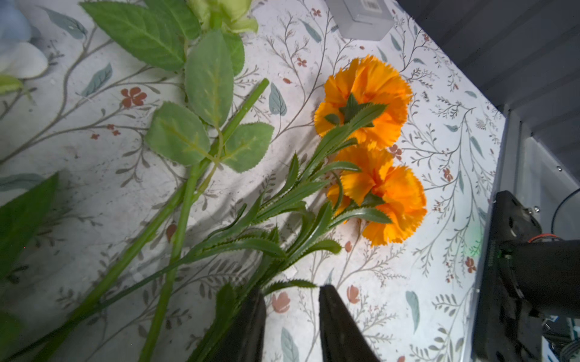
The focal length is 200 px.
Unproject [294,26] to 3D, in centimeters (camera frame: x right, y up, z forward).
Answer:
(0.5, 16.0, 22.5)

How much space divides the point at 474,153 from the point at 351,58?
207 millimetres

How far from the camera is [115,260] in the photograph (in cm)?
11.1

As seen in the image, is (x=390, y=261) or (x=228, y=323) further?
(x=390, y=261)

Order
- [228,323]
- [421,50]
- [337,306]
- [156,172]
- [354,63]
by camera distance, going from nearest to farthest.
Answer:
[337,306]
[228,323]
[156,172]
[354,63]
[421,50]

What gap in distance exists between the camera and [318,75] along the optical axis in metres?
0.214

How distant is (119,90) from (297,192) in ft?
0.454

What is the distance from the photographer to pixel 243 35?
0.640ft

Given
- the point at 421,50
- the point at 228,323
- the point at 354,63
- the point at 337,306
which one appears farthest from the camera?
the point at 421,50

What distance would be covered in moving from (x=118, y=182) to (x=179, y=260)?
5.9 cm

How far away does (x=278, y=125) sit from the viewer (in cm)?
17.7

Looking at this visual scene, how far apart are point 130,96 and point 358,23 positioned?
246 mm

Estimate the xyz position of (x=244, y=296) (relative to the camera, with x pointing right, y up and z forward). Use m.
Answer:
(-0.027, -0.063, 0.119)

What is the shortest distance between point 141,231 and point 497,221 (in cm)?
34.9

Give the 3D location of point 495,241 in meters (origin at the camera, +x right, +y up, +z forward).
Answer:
(0.226, -0.063, 0.222)

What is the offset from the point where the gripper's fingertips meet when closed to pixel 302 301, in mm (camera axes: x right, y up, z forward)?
(9, -27, 43)

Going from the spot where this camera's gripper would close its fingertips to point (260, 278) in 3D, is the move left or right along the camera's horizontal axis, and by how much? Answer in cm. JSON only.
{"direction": "left", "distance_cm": 1.8}

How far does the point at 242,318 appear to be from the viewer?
0.238 feet

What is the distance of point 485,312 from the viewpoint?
18.3 cm

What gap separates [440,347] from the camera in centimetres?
16.5

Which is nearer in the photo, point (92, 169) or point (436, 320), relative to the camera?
point (92, 169)

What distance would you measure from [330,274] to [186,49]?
184 millimetres

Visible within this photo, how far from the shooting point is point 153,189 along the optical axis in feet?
0.420

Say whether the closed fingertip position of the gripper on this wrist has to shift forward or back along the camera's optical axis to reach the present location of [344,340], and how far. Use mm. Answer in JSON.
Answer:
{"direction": "back", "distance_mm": 32}

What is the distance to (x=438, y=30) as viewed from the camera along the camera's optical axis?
14.25 inches

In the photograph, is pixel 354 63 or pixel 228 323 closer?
pixel 228 323

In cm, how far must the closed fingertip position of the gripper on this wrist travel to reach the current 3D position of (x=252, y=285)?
3.4
